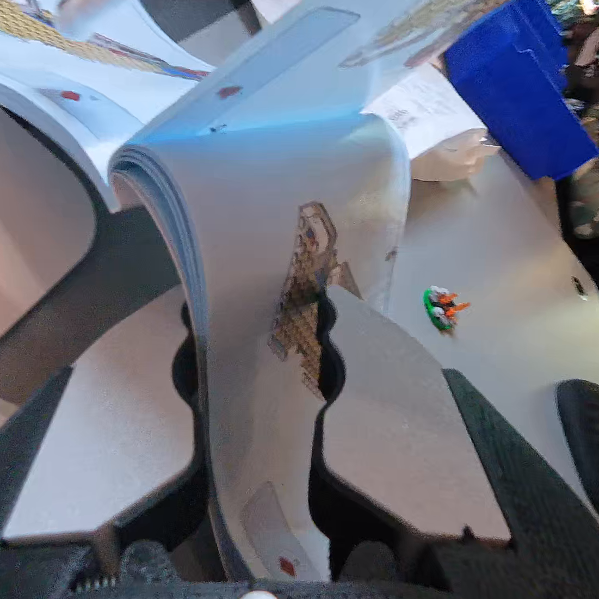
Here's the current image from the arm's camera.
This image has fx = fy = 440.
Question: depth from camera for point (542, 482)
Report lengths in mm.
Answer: 73

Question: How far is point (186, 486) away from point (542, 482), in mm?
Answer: 57

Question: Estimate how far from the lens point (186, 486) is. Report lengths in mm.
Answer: 68

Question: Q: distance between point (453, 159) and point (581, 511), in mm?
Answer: 385

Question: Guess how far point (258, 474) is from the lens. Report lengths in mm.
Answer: 143

